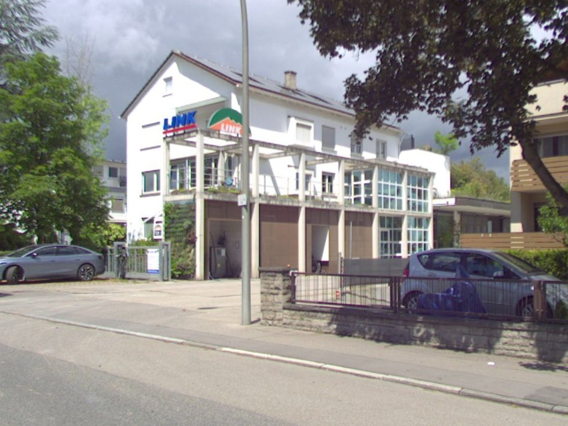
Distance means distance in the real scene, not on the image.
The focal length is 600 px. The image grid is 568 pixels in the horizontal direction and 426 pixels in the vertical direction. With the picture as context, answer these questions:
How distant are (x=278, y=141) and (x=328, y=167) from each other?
4.57 m

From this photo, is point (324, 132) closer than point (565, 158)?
No

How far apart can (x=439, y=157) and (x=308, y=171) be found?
1347 centimetres

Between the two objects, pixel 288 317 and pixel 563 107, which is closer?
pixel 563 107

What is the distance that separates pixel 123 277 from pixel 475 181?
29289 millimetres

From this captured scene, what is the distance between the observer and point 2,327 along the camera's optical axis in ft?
39.5

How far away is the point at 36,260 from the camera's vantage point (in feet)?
78.6

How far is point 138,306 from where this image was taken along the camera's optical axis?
51.9 ft

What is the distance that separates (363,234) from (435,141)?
13405 mm

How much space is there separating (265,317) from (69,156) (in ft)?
61.1

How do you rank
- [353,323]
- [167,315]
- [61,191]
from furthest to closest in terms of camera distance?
[61,191] > [167,315] > [353,323]

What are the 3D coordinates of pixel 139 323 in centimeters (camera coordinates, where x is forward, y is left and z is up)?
(1247, 297, -222)

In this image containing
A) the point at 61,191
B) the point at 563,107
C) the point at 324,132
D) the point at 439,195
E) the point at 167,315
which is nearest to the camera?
the point at 563,107

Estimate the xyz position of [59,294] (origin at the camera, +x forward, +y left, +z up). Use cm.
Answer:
(1980, 727, -260)

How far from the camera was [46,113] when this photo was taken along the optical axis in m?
26.2

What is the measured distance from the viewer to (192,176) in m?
28.9

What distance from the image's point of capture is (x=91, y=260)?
25572 mm

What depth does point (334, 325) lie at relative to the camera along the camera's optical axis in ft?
33.7

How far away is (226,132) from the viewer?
27390mm

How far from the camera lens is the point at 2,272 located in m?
22.9

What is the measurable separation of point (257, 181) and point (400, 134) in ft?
56.7

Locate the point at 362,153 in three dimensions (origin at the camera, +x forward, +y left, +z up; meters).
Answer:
(39.85, -5.30, 3.81)
